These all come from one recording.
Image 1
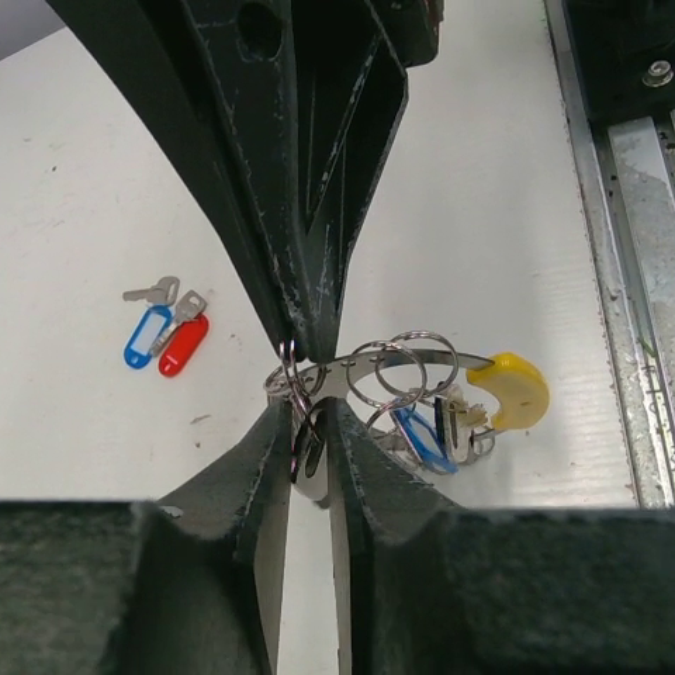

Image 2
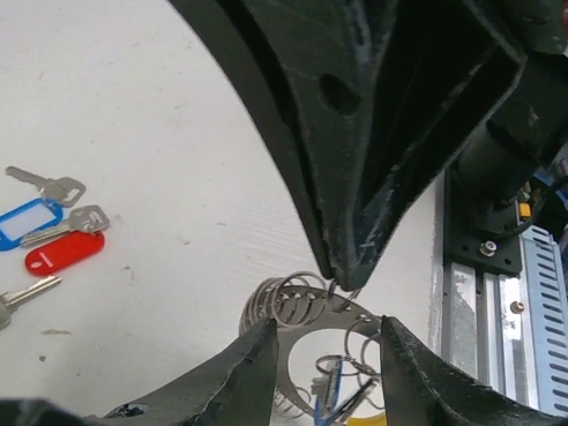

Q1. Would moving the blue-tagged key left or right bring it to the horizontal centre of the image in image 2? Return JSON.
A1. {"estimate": "right"}

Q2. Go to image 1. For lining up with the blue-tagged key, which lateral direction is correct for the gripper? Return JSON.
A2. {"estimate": "left"}

